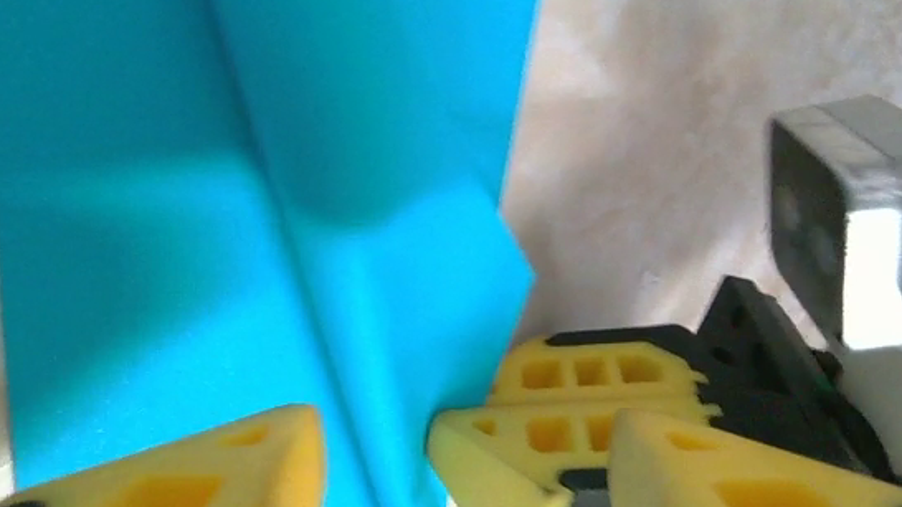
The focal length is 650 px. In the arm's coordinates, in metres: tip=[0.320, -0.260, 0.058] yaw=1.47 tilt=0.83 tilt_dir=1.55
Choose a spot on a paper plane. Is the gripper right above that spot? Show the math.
Paper plane: at (142, 164)
Going straight down, the gripper lands at: (309, 334)
Error right in the image ≈ -0.022 m
Error up in the image ≈ 0.037 m
Image right, in the arm's axes = (cos(yaw), sin(yaw)) = (cos(1.47), sin(1.47)) = (0.101, 0.995)
Image up, in the arm's axes = (-sin(yaw), cos(yaw)) = (-0.995, 0.101)
Move = error right * image right + error up * image up = -0.022 * (0.101, 0.995) + 0.037 * (-0.995, 0.101) = (-0.039, -0.018) m
Goal = tip + move = (0.320, -0.260) + (-0.039, -0.018) = (0.281, -0.278) m
Distance to move = sqrt((-0.039)^2 + (-0.018)^2) = 0.043 m
Lined up (within 0.02 m)? 0.043 >= 0.02, so no
